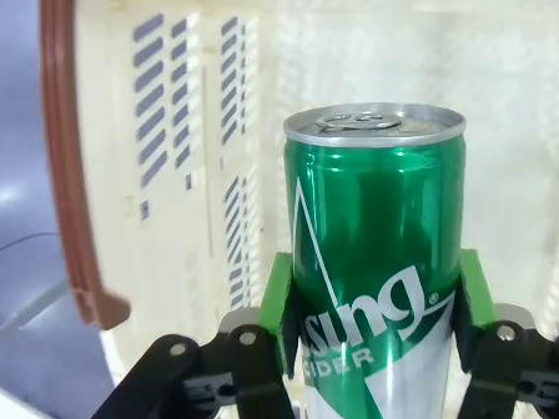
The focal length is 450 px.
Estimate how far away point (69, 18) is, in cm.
13.2
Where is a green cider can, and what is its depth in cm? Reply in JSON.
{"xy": [373, 168], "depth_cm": 10.6}
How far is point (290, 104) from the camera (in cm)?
33.0
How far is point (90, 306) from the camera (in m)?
0.160
